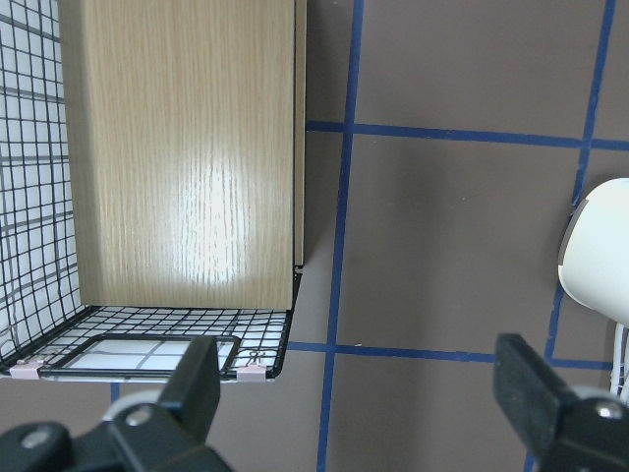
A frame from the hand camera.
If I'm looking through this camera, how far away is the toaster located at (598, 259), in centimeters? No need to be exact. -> Roughly 43 cm
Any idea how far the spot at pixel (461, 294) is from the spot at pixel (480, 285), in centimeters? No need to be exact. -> Roughly 2 cm
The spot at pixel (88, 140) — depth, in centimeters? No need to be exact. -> Roughly 41 cm
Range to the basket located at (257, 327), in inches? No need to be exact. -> Roughly 16 in
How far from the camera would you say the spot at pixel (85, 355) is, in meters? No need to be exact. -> Roughly 0.36 m
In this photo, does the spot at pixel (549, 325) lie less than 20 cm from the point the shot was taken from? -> No
